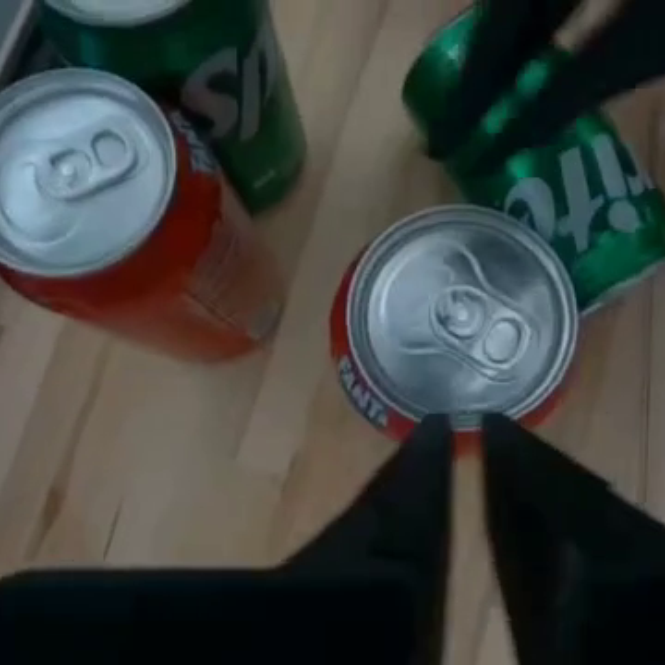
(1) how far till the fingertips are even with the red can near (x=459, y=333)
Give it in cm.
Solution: 3.4 centimeters along the approach axis.
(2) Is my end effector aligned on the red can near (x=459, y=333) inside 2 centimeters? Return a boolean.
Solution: true
